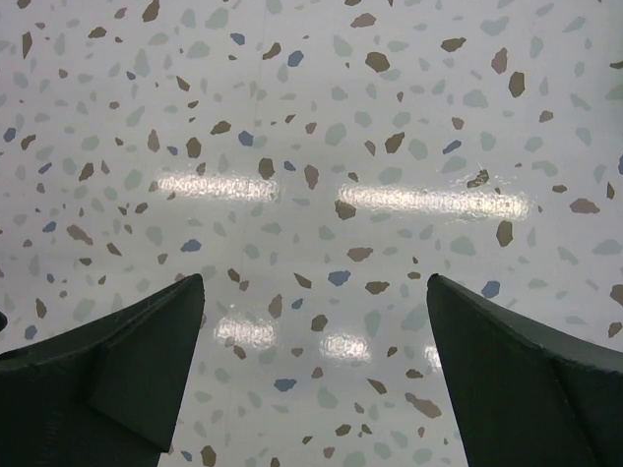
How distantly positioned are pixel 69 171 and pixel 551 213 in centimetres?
42.7

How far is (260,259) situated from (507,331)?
262 millimetres

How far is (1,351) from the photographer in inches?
14.86

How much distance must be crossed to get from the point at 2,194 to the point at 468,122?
44.1 centimetres

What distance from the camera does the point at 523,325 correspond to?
93 millimetres

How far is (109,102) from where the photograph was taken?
1.202 ft

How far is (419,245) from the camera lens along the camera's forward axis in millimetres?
312

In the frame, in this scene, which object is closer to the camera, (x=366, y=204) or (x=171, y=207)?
(x=366, y=204)

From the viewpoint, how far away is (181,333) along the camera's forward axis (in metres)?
0.126

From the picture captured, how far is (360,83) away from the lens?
325 millimetres

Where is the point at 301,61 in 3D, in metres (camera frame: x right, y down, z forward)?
(-0.009, -0.149, 0.335)

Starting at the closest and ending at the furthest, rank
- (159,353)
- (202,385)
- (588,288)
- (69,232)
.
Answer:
(159,353) → (588,288) → (202,385) → (69,232)

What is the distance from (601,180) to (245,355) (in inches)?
12.54

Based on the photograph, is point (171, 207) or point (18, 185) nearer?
point (171, 207)

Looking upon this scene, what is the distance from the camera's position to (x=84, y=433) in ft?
0.244

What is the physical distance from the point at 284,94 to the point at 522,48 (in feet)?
0.640

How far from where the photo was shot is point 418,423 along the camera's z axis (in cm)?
30.7

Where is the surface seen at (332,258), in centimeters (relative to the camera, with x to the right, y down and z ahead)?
(1.7, 2.1, 32.4)

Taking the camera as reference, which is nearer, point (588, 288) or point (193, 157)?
point (588, 288)

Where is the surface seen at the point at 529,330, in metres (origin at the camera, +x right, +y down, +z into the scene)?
(0.052, 0.023, 0.090)

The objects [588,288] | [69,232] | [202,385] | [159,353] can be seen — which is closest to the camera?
[159,353]

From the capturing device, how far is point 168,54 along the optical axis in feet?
1.173

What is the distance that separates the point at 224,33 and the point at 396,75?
15.8 cm
